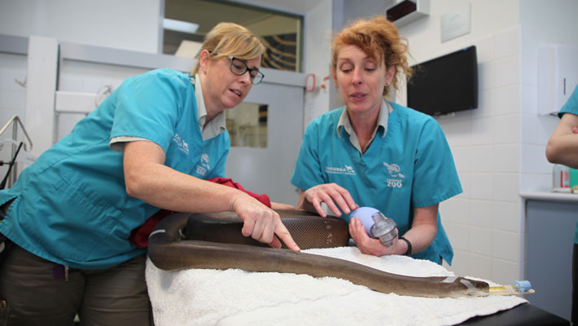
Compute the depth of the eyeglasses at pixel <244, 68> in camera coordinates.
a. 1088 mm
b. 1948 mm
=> a
